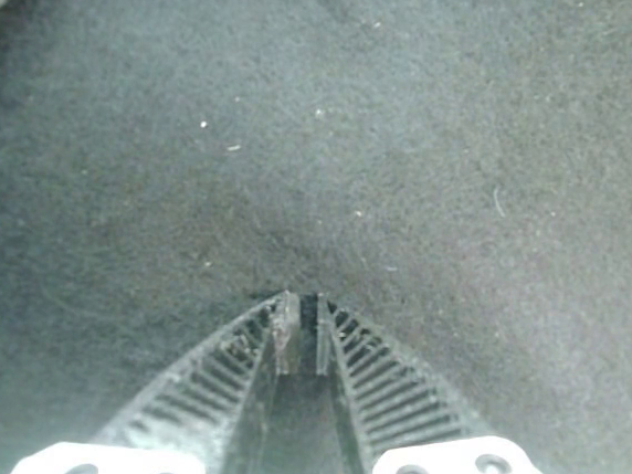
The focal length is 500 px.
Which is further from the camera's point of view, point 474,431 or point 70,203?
point 70,203

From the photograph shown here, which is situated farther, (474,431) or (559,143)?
(559,143)

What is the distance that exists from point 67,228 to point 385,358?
0.317 ft

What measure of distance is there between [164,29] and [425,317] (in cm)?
11.3

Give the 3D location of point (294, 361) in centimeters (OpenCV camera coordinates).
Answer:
(-0.5, 3.1, 12.5)

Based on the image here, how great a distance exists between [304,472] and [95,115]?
117 mm

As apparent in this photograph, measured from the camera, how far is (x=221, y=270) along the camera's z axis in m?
0.14

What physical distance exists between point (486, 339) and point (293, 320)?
60mm

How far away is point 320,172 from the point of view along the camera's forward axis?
14.6 centimetres

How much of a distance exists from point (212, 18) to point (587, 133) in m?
0.12

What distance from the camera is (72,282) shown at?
0.466 ft

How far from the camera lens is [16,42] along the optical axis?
0.475 ft

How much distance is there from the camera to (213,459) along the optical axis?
83mm

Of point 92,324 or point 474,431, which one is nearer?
point 474,431

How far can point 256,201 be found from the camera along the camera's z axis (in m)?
0.14

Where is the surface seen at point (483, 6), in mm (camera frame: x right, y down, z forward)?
(51, -70, 150)

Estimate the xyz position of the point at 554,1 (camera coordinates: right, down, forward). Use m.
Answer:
(0.073, -0.072, 0.151)

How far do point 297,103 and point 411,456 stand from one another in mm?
102

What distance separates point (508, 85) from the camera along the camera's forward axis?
14.8cm

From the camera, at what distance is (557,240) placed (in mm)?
146

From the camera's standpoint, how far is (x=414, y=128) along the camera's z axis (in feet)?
0.48
